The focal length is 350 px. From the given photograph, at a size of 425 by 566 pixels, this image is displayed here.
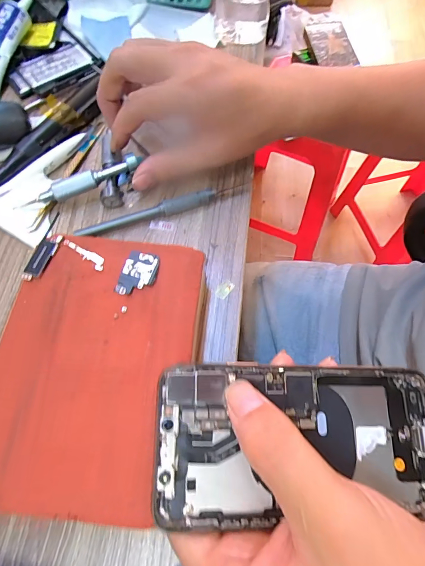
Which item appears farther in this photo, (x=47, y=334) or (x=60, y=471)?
(x=47, y=334)

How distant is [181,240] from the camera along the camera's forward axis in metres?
0.29

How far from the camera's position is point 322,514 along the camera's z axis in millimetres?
122

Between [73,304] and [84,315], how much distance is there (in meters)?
0.01

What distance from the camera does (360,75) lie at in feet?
1.02

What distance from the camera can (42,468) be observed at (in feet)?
0.59

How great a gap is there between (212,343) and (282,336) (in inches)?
7.35

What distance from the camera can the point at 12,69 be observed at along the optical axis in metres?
0.37

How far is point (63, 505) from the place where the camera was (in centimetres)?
17.4

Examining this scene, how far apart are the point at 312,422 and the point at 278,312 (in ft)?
0.83

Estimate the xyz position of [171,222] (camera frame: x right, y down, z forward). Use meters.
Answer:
(-0.034, -0.051, 0.296)

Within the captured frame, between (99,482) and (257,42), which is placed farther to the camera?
(257,42)

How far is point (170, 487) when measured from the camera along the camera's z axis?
0.15 meters

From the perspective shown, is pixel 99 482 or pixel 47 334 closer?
pixel 99 482

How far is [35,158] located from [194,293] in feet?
0.66

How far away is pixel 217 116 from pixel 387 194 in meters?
1.06

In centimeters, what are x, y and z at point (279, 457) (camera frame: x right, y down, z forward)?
(2.5, 6.5, 13.0)

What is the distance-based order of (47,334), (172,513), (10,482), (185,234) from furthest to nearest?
1. (185,234)
2. (47,334)
3. (10,482)
4. (172,513)

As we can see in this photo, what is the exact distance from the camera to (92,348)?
208 mm

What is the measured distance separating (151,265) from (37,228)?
0.12 meters

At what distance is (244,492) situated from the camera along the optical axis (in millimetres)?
159

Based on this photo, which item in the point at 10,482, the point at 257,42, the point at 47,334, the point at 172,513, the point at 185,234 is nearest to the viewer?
the point at 172,513

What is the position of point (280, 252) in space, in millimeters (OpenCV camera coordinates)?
(223, -100, 1152)
